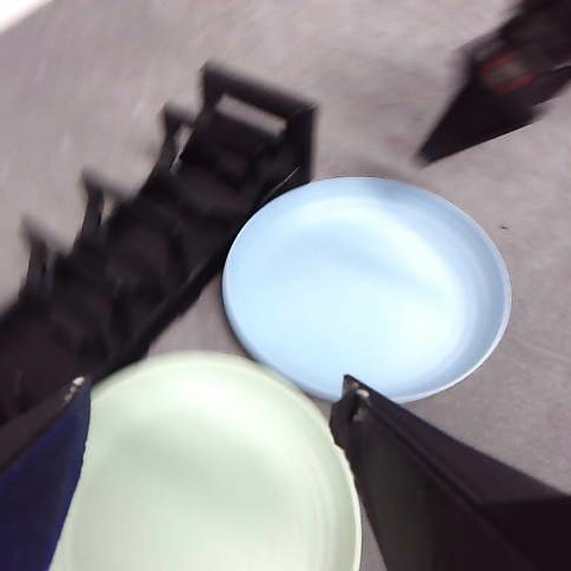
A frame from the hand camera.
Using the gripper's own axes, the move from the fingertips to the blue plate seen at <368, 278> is 11.9 cm to the right, 7.1 cm down and 28.2 cm forward.
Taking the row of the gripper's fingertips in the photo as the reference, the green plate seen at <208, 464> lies below it.
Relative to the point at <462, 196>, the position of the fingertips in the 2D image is lower.
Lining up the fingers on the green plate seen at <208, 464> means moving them 0.5 cm to the left and 16.3 cm down.
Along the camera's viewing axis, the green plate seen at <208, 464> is 35.6 cm out.
